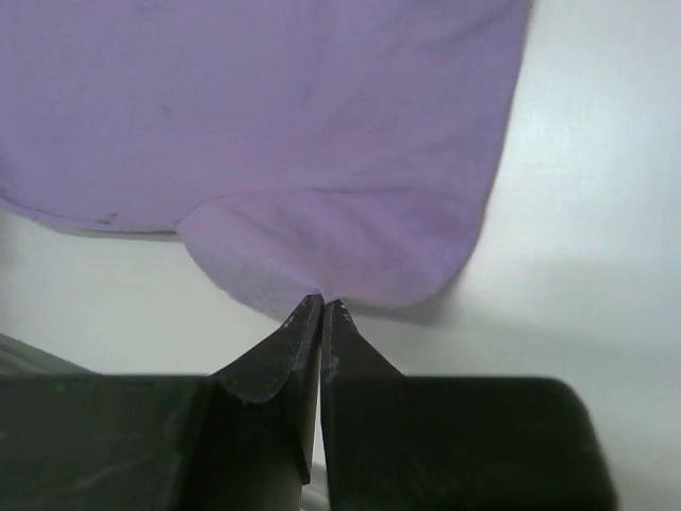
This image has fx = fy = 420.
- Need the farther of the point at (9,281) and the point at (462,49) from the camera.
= point at (9,281)
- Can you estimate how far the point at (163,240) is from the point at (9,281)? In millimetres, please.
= 282
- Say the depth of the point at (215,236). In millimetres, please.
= 321
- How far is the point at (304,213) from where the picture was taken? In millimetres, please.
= 288
